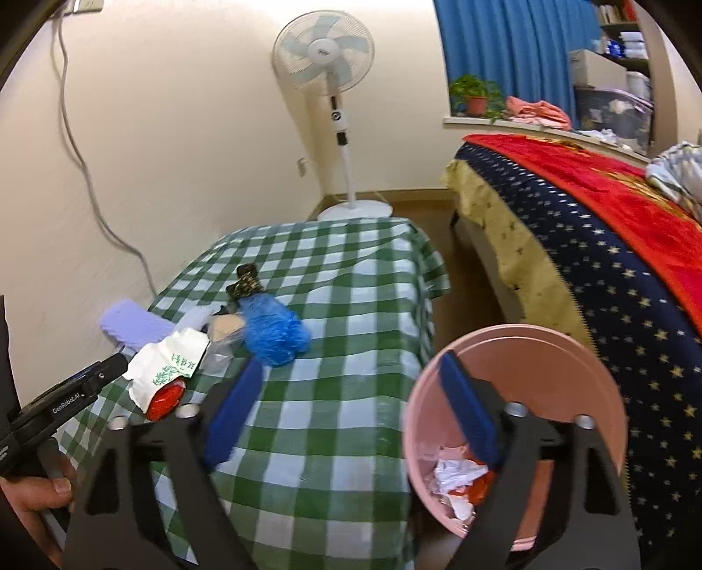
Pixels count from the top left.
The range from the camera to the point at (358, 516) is 5.6 inches.
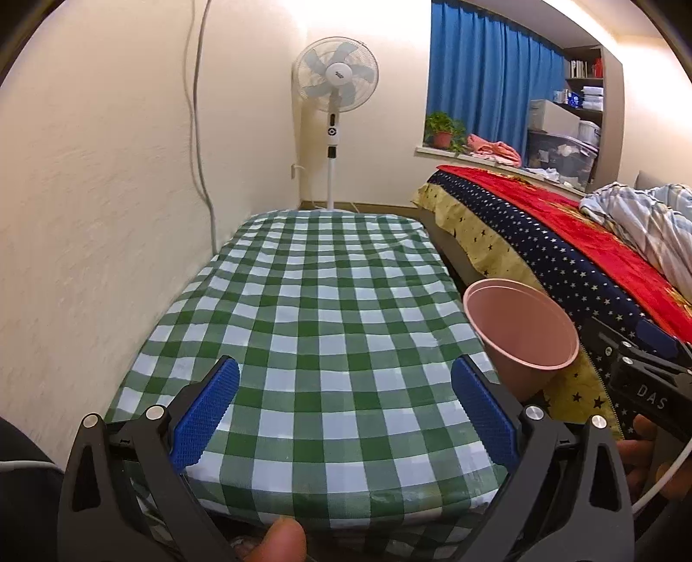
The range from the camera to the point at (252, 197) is 29.2 inches.
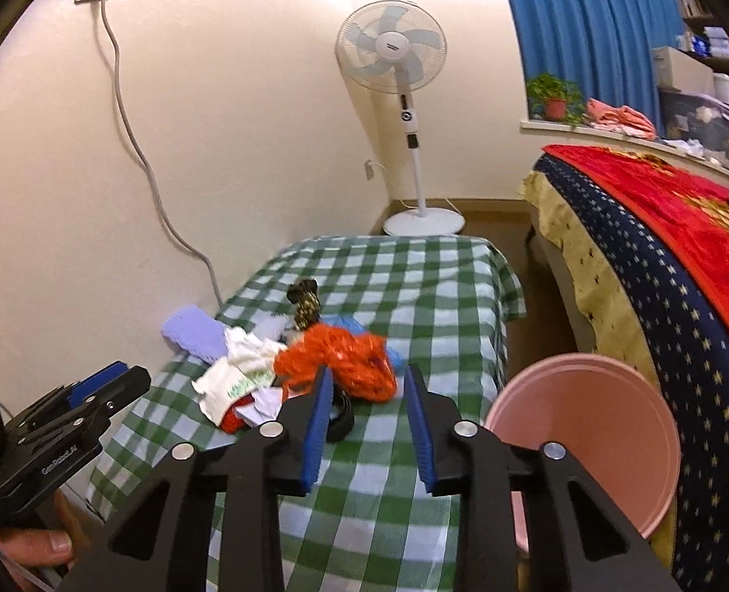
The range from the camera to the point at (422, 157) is 55.7 inches.
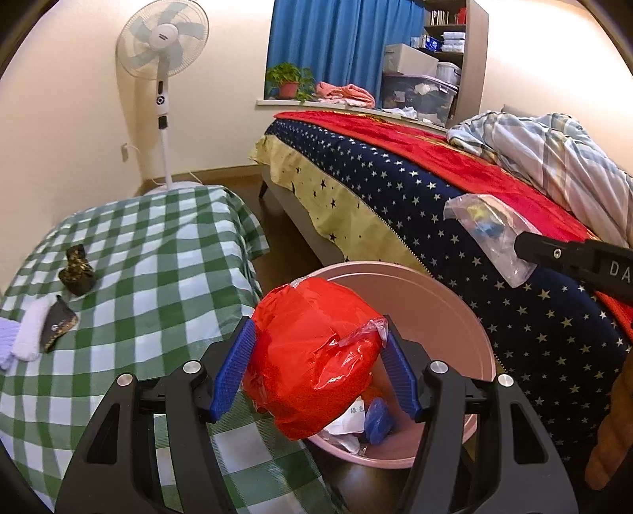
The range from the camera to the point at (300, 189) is 26.4 inches.
